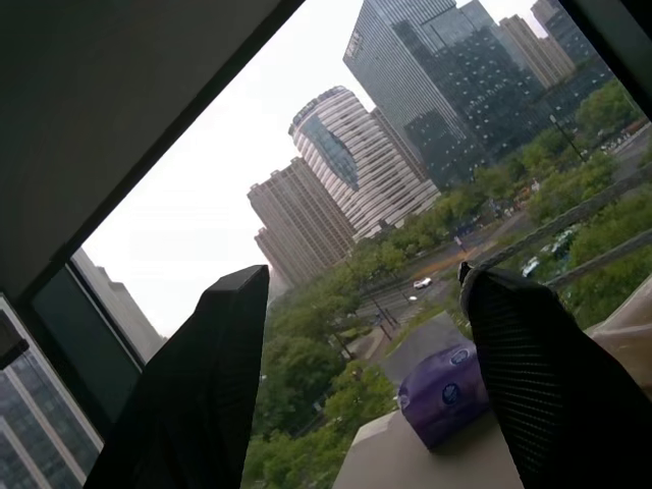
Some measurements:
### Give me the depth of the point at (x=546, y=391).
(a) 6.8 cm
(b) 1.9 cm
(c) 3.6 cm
a

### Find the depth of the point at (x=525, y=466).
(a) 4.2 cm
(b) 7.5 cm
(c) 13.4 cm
b

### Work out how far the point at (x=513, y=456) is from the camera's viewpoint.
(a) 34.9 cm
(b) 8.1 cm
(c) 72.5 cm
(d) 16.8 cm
b

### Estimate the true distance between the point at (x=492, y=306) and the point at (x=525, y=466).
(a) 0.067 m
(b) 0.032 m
b

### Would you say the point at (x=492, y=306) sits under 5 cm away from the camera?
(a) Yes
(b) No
b

